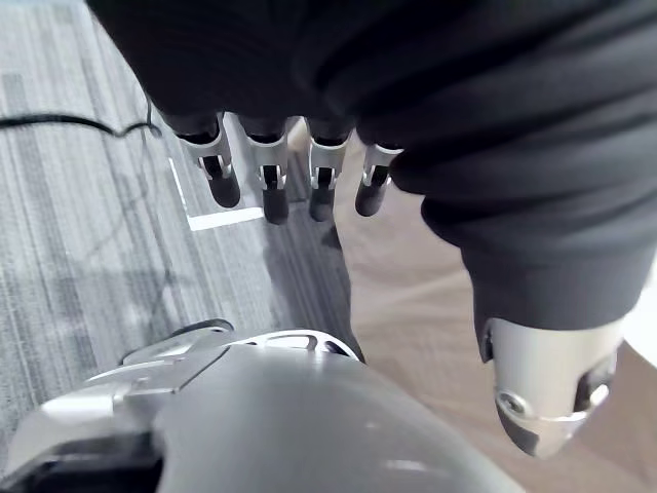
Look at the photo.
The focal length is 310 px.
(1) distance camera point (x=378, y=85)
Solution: The depth is 2.2 inches.
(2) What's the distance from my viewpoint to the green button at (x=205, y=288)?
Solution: I don't see a green button.
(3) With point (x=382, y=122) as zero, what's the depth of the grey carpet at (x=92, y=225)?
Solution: Estimated 18.8 inches.
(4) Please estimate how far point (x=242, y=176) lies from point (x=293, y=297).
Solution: About 11.0 inches, straight-line.
